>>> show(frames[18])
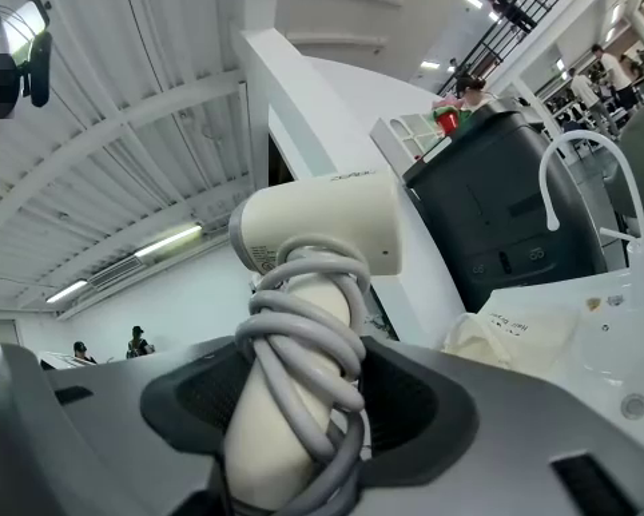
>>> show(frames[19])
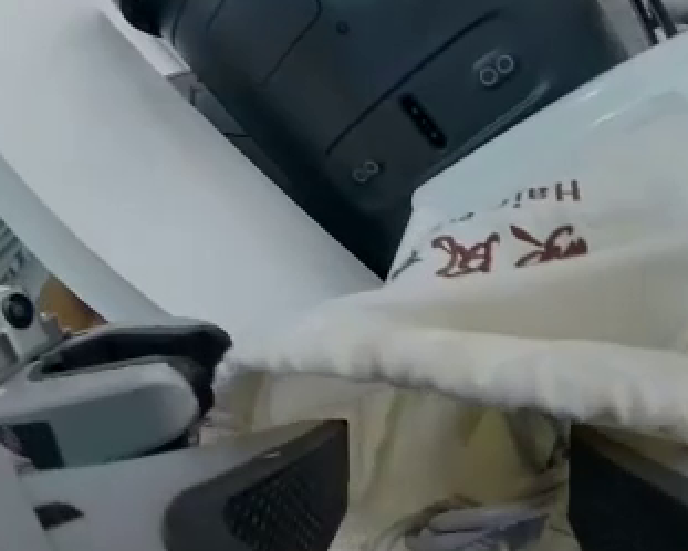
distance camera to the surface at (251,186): 481 mm
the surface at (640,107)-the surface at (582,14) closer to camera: The surface at (640,107)
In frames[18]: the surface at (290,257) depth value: 107 mm
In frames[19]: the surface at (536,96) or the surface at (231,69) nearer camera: The surface at (536,96)
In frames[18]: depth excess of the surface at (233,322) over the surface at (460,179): 3009 mm
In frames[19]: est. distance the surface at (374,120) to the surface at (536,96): 219 mm
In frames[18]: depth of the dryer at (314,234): 104 mm
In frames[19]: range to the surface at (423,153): 441 mm
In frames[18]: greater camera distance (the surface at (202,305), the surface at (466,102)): The surface at (202,305)
